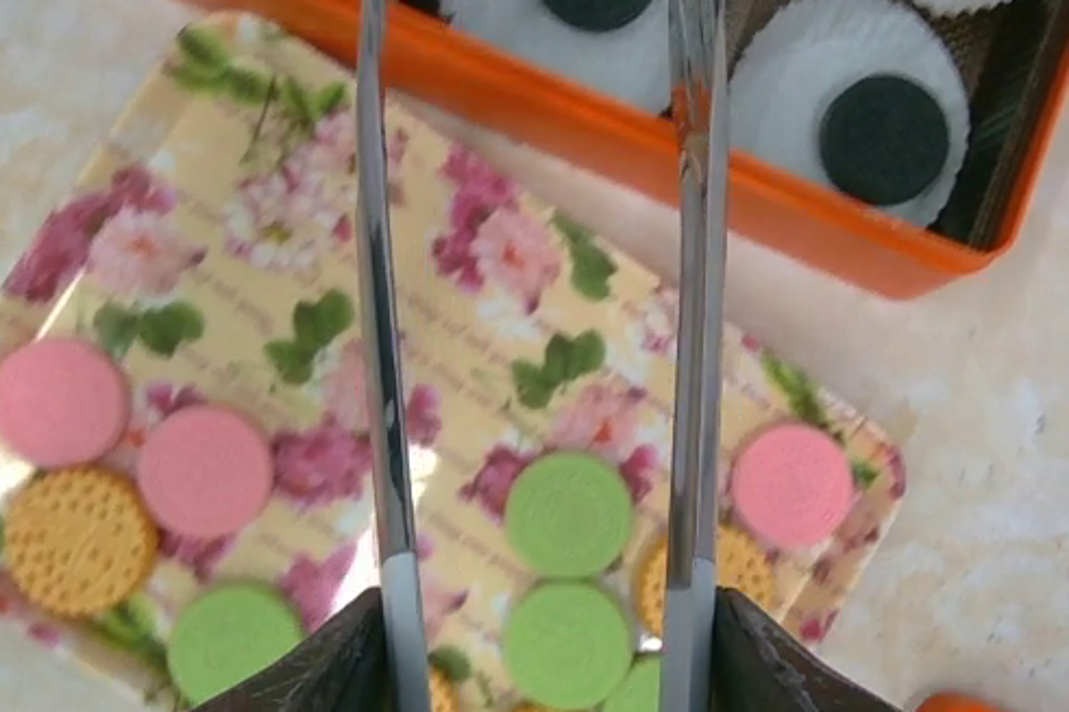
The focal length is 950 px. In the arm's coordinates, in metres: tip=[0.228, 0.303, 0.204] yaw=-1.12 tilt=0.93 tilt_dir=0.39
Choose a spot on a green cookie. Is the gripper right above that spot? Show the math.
Green cookie: at (564, 623)
Where the gripper would land: (519, 565)
Offset right in the picture ≈ 0.016 m
Offset up in the picture ≈ -0.020 m
Picture right, in the arm's axes = (cos(yaw), sin(yaw)) = (cos(-1.12), sin(-1.12)) = (0.436, -0.900)
Picture up, in the arm's axes = (-sin(yaw), cos(yaw)) = (0.900, 0.436)
Move = offset right * picture right + offset up * picture up = 0.016 * (0.436, -0.900) + (-0.020) * (0.900, 0.436) = (-0.011, -0.023) m
Goal = tip + move = (0.228, 0.303) + (-0.011, -0.023) = (0.217, 0.280) m
Length of the move = sqrt((-0.011)^2 + (-0.023)^2) = 0.025 m
Lined up (within 0.02 m)? 0.025 >= 0.02, so no
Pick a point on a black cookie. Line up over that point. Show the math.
Black cookie: at (885, 120)
Where the gripper would land: (519, 565)
Offset right in the picture ≈ 0.128 m
Offset up in the picture ≈ 0.159 m
Picture right, in the arm's axes = (cos(yaw), sin(yaw)) = (cos(-1.12), sin(-1.12)) = (0.436, -0.900)
Picture up, in the arm's axes = (-sin(yaw), cos(yaw)) = (0.900, 0.436)
Move = offset right * picture right + offset up * picture up = 0.128 * (0.436, -0.900) + 0.159 * (0.900, 0.436) = (0.199, -0.046) m
Goal = tip + move = (0.228, 0.303) + (0.199, -0.046) = (0.427, 0.257) m
Length of the move = sqrt(0.199^2 + (-0.046)^2) = 0.204 m
Lined up to begin with (within 0.02 m)? 0.204 >= 0.02, so no
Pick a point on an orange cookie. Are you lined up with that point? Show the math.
Orange cookie: at (77, 523)
Where the gripper would land: (519, 565)
Offset right in the picture ≈ -0.147 m
Offset up in the picture ≈ 0.013 m
Picture right, in the arm's axes = (cos(yaw), sin(yaw)) = (cos(-1.12), sin(-1.12)) = (0.436, -0.900)
Picture up, in the arm's axes = (-sin(yaw), cos(yaw)) = (0.900, 0.436)
Move = offset right * picture right + offset up * picture up = -0.147 * (0.436, -0.900) + 0.013 * (0.900, 0.436) = (-0.052, 0.138) m
Goal = tip + move = (0.228, 0.303) + (-0.052, 0.138) = (0.176, 0.441) m
Length of the move = sqrt((-0.052)^2 + 0.138^2) = 0.147 m
Lined up (within 0.02 m)? 0.147 >= 0.02, so no
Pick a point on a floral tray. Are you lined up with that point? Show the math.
Floral tray: at (186, 264)
Where the gripper would land: (519, 565)
Offset right in the picture ≈ -0.116 m
Offset up in the picture ≈ 0.103 m
Picture right, in the arm's axes = (cos(yaw), sin(yaw)) = (cos(-1.12), sin(-1.12)) = (0.436, -0.900)
Picture up, in the arm's axes = (-sin(yaw), cos(yaw)) = (0.900, 0.436)
Move = offset right * picture right + offset up * picture up = -0.116 * (0.436, -0.900) + 0.103 * (0.900, 0.436) = (0.042, 0.149) m
Goal = tip + move = (0.228, 0.303) + (0.042, 0.149) = (0.270, 0.452) m
Length of the move = sqrt(0.042^2 + 0.149^2) = 0.155 m
Lined up (within 0.02 m)? 0.155 >= 0.02, so no
